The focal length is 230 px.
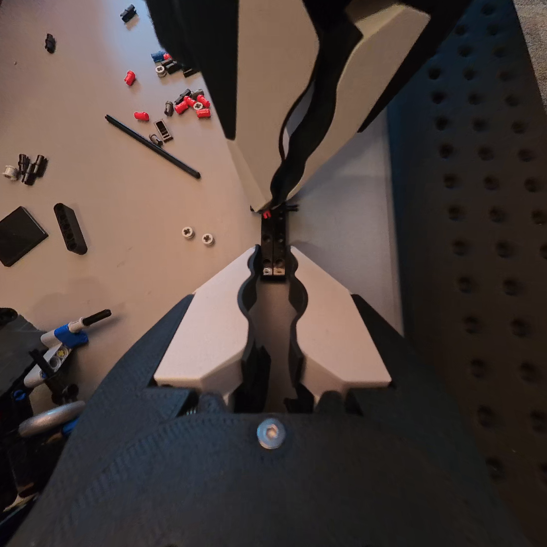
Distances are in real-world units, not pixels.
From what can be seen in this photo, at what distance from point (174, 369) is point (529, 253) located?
18.8cm

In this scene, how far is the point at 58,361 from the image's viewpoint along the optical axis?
0.423 feet

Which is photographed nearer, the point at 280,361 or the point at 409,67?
the point at 409,67

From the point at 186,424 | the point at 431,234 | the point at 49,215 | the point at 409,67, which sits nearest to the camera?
the point at 186,424

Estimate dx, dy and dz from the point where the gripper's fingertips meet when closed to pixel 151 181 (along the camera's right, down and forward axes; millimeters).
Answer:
(-91, -53, 19)

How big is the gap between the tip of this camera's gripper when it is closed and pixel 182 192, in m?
0.081

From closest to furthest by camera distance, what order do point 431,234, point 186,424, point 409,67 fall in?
1. point 186,424
2. point 409,67
3. point 431,234

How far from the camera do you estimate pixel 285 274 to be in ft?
0.476

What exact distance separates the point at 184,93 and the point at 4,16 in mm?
211

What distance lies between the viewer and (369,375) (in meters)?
0.065

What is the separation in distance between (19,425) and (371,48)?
0.209 m

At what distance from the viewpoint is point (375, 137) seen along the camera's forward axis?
175 mm

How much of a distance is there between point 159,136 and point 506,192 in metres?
0.241

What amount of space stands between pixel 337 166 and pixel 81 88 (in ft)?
0.738

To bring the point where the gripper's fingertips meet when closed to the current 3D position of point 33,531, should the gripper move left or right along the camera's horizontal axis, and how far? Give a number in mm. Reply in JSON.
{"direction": "left", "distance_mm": 42}

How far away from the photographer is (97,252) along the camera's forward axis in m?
0.159

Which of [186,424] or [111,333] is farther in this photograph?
[111,333]

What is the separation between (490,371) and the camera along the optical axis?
0.116 metres

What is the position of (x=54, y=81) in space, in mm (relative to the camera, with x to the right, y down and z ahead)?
(-187, -164, 196)

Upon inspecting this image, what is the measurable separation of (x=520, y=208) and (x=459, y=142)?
0.182 feet

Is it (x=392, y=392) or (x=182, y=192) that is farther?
(x=182, y=192)

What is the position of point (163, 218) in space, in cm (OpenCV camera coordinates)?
(-7.8, -4.0, 16.4)

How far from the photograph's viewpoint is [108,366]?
0.460ft

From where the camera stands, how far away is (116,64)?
7.84 inches

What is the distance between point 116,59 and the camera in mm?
201

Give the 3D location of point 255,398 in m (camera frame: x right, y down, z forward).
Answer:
(-0.011, 0.073, 0.133)

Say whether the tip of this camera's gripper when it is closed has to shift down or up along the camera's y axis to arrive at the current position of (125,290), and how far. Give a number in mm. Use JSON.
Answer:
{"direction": "down", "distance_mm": 27}
